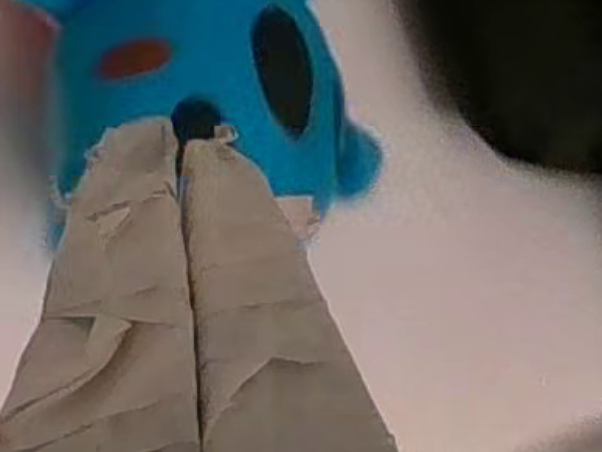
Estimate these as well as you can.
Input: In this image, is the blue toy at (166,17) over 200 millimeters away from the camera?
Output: yep
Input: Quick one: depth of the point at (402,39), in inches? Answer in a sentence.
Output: The point at (402,39) sits 17.7 inches from the camera.
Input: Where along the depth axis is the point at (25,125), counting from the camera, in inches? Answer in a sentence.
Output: Measured from the camera, the point at (25,125) is 13.1 inches away.
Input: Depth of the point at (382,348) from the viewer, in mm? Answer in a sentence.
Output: Looking through the camera, the point at (382,348) is about 404 millimeters away.
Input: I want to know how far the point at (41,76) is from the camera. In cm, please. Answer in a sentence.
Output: The range from the camera to the point at (41,76) is 34.2 centimeters.
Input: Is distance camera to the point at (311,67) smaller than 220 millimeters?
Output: nope
